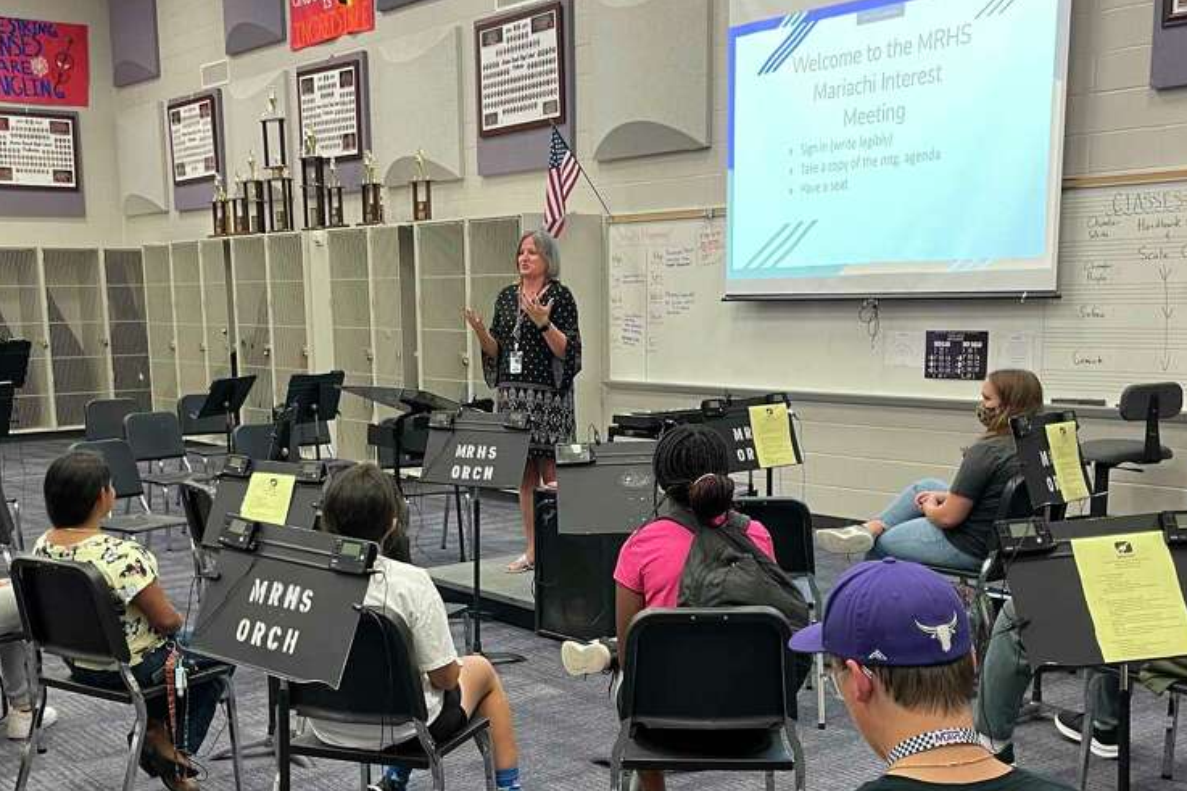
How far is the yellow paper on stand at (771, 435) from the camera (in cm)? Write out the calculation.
Opposite edges: (768, 403), (780, 467)
True size ~ 25.5 cm
Size in the image = sqrt((780 - 768)**2 + (467 - 403)**2) = 65 px
Focal length ~ 1360 px
Distance from the camera = focal length * true size / size in the image = 1360 * 25.5 / 65 = 533.5 cm
